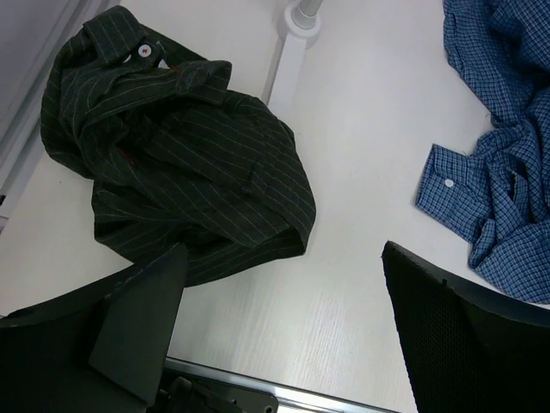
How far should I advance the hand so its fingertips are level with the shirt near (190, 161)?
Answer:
Approximately 14.7 centimeters.
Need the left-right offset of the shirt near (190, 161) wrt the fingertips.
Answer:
8.4 centimeters left.
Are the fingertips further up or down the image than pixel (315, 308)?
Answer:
Up.
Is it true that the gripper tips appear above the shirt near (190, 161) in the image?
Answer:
No.
